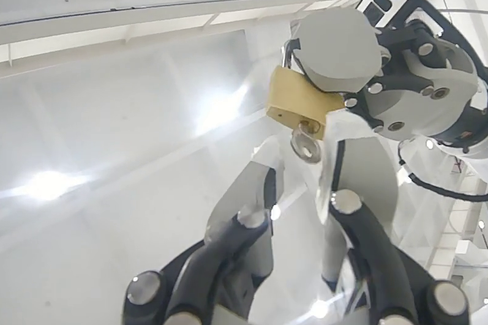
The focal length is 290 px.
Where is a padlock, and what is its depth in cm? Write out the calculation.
Location: (301, 104)
Endpoints: (288, 127), (311, 83)
Apparent size = √((311 − 288)² + (127 − 83)²) = 50 px
True size ≈ 2.7 cm
Distance = focal length × true size / apparent size = 290 × 2.7 / 50 = 15.7 cm
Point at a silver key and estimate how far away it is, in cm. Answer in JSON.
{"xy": [307, 148], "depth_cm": 14.8}
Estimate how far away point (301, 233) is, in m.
3.82
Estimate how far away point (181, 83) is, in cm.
323.3
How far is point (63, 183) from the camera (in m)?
2.25
